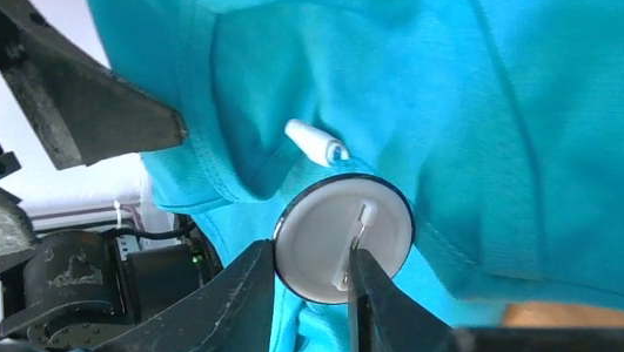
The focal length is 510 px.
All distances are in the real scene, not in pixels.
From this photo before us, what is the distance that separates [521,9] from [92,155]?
0.190 m

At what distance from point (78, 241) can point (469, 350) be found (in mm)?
408

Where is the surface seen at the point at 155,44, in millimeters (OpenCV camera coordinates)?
(-62, -53, 205)

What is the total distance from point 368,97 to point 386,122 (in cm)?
1.1

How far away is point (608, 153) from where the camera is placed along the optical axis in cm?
9.8

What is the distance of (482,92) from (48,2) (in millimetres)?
531

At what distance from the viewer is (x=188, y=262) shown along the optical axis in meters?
0.423

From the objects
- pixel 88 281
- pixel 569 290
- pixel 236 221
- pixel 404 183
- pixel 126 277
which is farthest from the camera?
pixel 126 277

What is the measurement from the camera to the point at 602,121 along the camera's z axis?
9.7cm

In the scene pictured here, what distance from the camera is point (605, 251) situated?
0.104 meters

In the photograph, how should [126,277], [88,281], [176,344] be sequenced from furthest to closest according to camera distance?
1. [126,277]
2. [88,281]
3. [176,344]

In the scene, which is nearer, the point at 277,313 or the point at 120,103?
the point at 120,103

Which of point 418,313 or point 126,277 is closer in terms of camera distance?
point 418,313

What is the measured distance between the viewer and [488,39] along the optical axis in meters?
0.113

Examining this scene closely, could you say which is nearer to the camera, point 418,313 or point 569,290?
point 418,313

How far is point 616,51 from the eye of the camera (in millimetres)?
90

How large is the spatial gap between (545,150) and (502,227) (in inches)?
0.89

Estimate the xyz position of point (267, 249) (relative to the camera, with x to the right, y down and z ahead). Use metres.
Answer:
(-0.012, 0.020, 0.136)

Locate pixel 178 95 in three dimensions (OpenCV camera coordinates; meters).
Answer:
(-0.056, -0.034, 0.216)

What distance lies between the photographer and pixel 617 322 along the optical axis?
114mm

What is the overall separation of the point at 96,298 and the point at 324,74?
0.274m

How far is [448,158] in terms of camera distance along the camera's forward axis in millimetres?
135

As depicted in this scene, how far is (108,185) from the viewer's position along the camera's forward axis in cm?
71.9
